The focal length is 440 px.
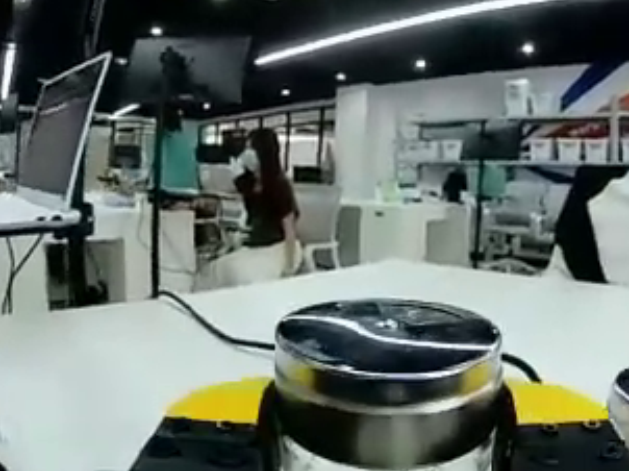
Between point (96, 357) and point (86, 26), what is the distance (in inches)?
24.01

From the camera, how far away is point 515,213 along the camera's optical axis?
12.411ft

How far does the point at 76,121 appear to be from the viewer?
0.591m

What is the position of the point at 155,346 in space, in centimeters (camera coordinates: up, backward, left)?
(-12.4, -45.3, 17.7)

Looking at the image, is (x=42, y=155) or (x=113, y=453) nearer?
(x=113, y=453)

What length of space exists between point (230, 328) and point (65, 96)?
19.31 inches

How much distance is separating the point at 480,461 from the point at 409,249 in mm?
3274

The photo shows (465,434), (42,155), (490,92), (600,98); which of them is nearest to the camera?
(465,434)

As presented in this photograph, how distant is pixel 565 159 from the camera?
4.067 m

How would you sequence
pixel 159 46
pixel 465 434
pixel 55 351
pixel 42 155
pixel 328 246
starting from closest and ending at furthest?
pixel 465 434
pixel 55 351
pixel 42 155
pixel 159 46
pixel 328 246

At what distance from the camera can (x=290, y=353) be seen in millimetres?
98

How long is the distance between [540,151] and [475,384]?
493.3 centimetres

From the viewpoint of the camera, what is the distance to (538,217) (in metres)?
3.618

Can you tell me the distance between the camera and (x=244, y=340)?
46.8cm

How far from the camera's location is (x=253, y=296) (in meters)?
0.691

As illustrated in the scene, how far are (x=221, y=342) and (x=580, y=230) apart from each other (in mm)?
826

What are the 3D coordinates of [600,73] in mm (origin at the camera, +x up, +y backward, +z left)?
(1763, -3900, -3152)

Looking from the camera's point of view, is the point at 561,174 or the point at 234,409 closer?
the point at 234,409

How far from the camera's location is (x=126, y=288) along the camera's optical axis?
6.235 ft

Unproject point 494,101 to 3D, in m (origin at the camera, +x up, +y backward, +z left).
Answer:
(1.579, -4.715, -2.108)

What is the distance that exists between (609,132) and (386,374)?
481.8cm

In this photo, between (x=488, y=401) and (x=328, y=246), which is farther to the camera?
(x=328, y=246)

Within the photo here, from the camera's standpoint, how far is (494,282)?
0.806 m
